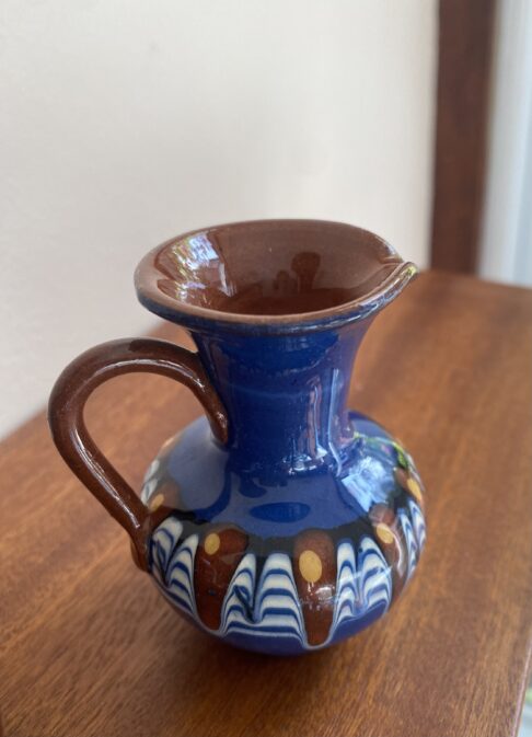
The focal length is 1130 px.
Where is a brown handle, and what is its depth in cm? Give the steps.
Pixel: (85, 446)
Edges: (138, 564), (140, 338)
Size in the image = sqrt((140 - 138)^2 + (564 - 338)^2) = 226 px
True size ≈ 5.3 cm
Distance from the camera = focal length * true size / size in the image = 1130 * 5.3 / 226 = 26.5 cm
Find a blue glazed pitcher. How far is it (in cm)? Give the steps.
Pixel: (263, 437)
Edges: (243, 223), (286, 654)
Size in the image = sqrt((286 - 243)^2 + (654 - 223)^2) = 433 px
True size ≈ 10.4 cm
Distance from the camera = focal length * true size / size in the image = 1130 * 10.4 / 433 = 27.1 cm
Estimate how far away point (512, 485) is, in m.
0.350
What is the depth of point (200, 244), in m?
0.284
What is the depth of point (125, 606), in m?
0.307
